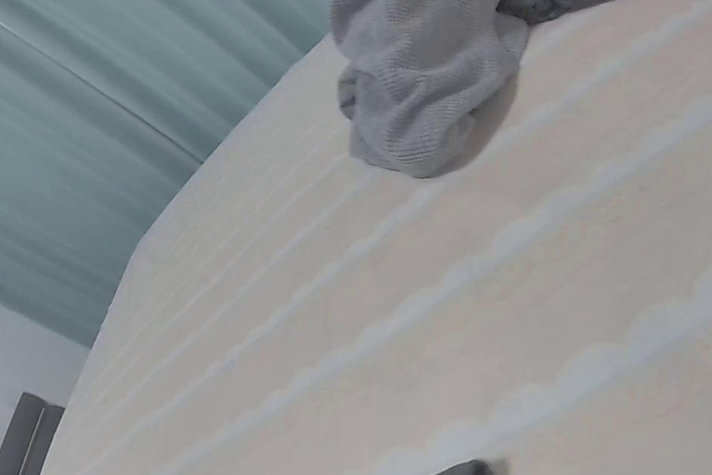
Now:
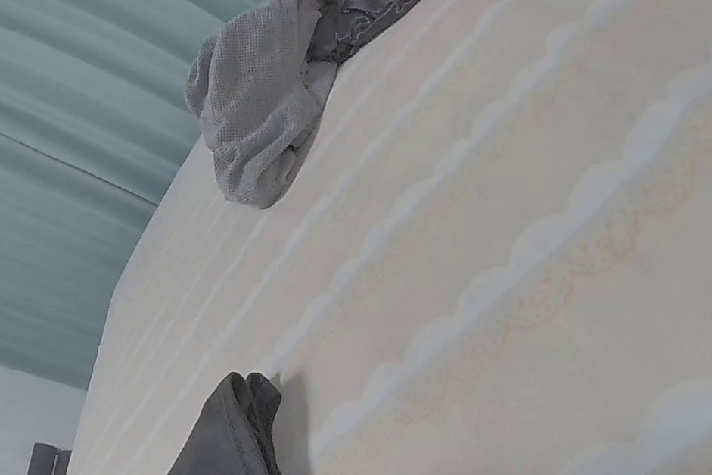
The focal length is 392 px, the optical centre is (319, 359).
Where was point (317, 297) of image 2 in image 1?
[600, 345]
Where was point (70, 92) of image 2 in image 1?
[130, 25]
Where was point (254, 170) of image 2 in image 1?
[441, 117]
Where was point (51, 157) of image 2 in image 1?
[94, 92]
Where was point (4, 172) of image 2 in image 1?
[42, 99]
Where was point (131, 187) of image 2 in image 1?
[176, 137]
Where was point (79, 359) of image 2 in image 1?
[84, 312]
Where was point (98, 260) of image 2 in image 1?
[124, 211]
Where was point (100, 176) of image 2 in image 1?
[144, 121]
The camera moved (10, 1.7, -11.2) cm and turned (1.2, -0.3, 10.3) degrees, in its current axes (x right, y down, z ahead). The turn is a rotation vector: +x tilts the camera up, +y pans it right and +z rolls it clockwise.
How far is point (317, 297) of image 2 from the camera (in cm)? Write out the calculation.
In image 1: (600, 345)
Lens distortion: too large to triangulate
Estimated depth ≈ 23.4 cm
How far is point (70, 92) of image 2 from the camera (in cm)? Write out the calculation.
In image 1: (130, 25)
Lens distortion: too large to triangulate
Estimated depth ≈ 113.4 cm
